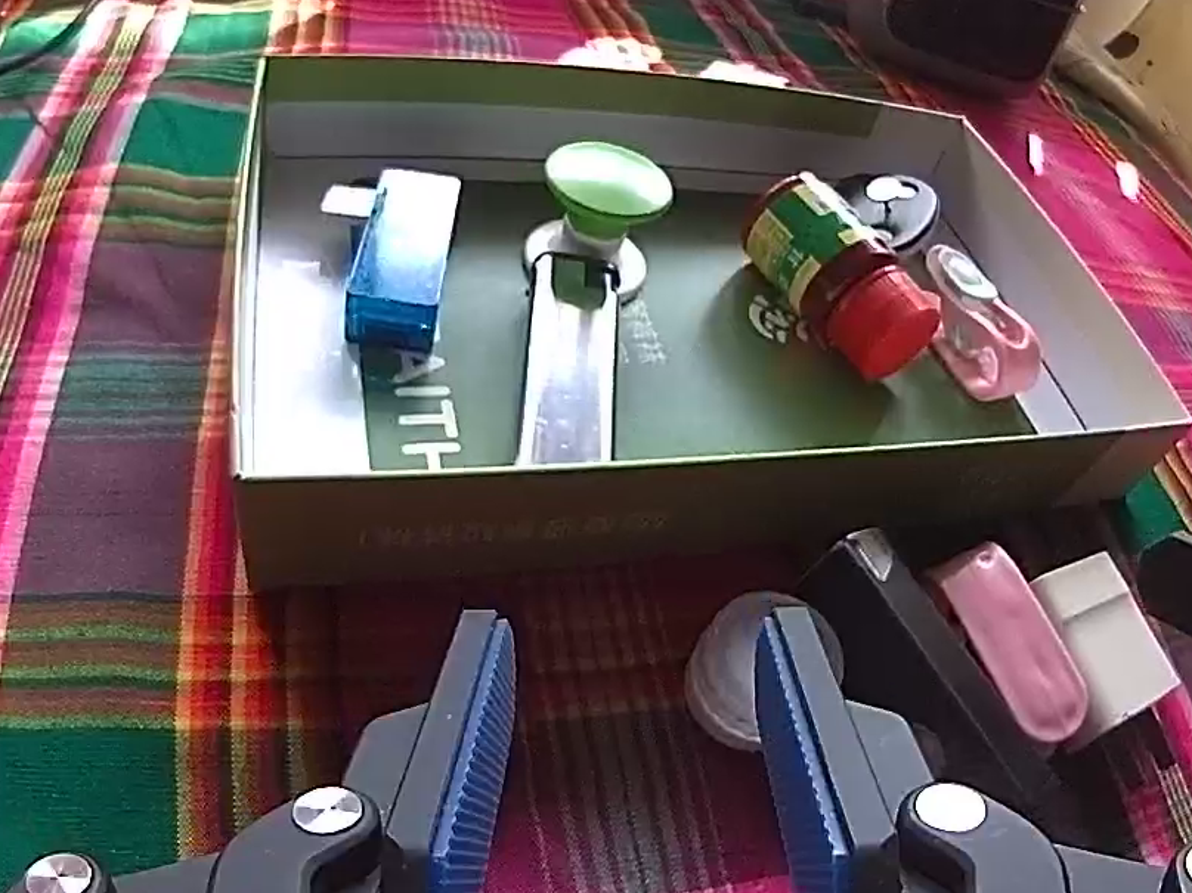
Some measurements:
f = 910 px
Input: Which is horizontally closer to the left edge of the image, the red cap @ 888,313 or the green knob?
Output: the green knob
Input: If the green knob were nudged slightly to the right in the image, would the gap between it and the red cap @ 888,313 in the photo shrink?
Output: yes
